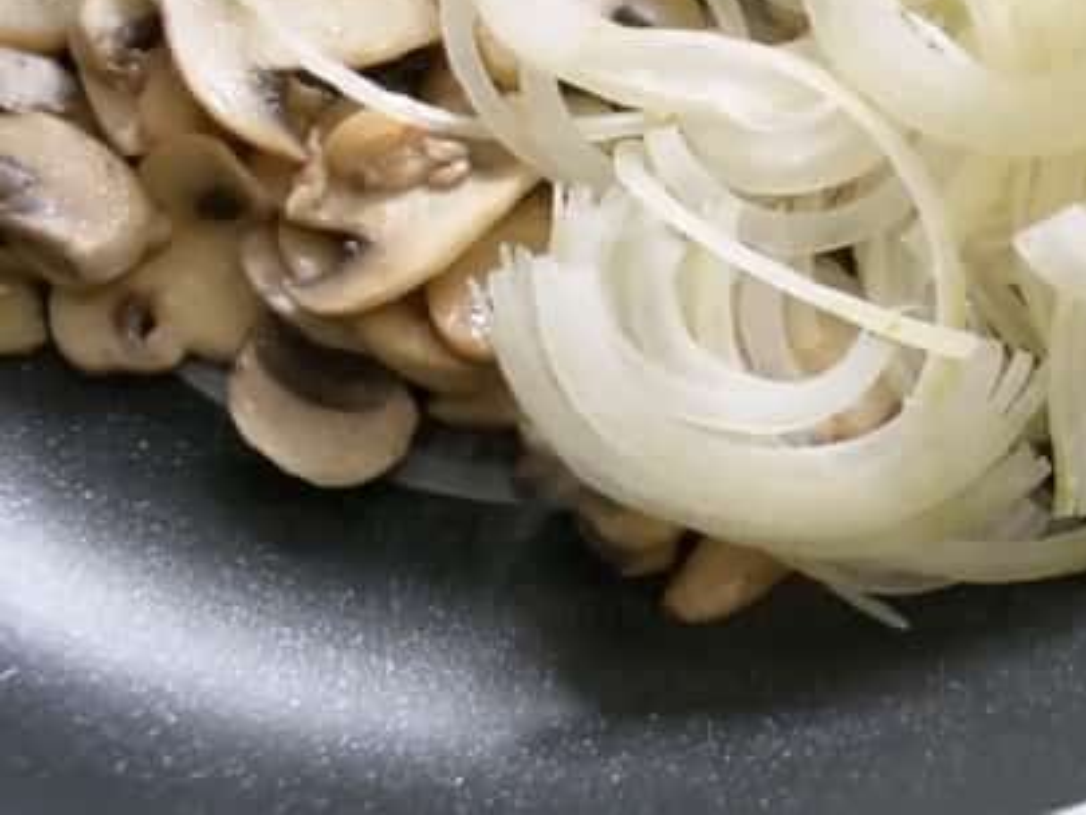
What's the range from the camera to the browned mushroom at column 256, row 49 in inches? 19.2 in.
